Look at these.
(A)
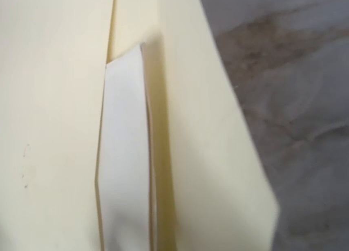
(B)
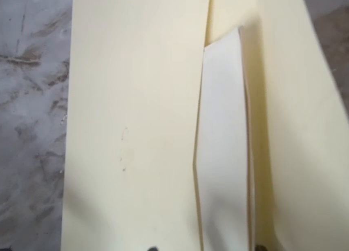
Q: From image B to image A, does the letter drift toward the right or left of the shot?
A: left
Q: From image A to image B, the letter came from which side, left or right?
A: left
